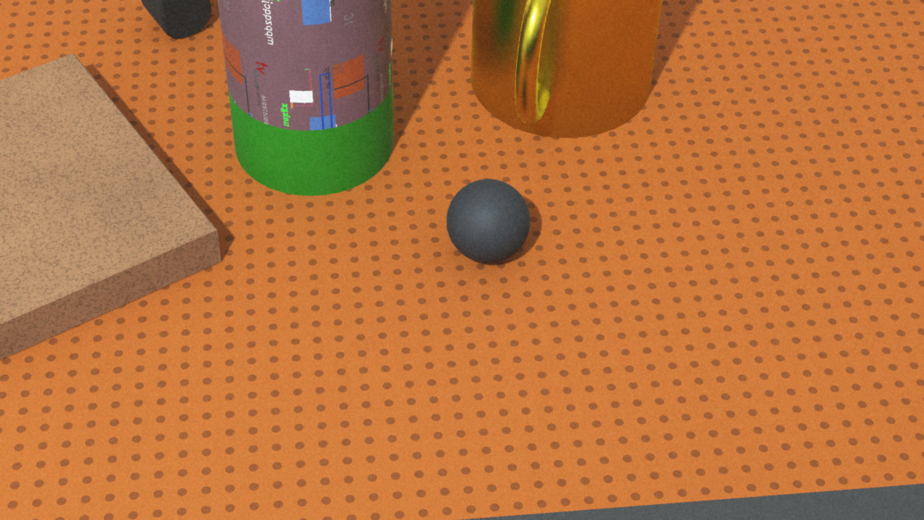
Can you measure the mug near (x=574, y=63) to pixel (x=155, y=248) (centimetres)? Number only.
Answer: 20.9
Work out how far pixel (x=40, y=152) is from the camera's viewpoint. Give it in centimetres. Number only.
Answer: 71.7
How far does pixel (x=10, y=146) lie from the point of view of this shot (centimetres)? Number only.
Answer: 71.9
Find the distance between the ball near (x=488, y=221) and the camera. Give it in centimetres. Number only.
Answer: 67.6
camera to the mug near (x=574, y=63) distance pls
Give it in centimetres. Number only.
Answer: 72.9
